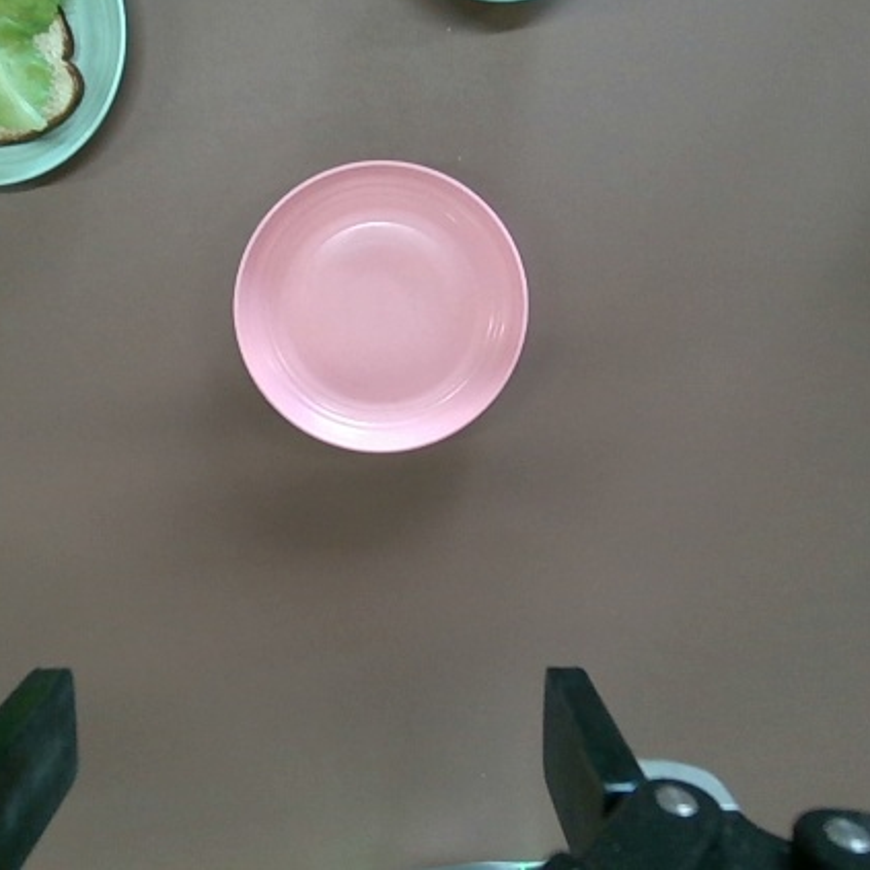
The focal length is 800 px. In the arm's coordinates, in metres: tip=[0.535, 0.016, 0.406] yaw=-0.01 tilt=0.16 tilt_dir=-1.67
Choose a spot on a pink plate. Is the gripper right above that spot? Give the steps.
Pink plate: at (381, 305)
Spot straight below the gripper: (355, 329)
Gap right in the picture ~ 0.019 m
Gap up in the picture ~ 0.017 m
Picture right, in the arm's axes = (cos(yaw), sin(yaw)) = (cos(-0.01), sin(-0.01)) = (1.000, -0.010)
Picture up, in the arm's axes = (-sin(yaw), cos(yaw)) = (0.010, 1.000)
Move = gap right * picture right + gap up * picture up = 0.019 * (1.000, -0.010) + 0.017 * (0.010, 1.000) = (0.019, 0.017) m
Goal = tip + move = (0.535, 0.016) + (0.019, 0.017) = (0.554, 0.033) m
Length of the move = sqrt(0.019**2 + 0.017**2) = 0.025 m
Lined up (within 0.02 m)? 0.025 >= 0.02, so no
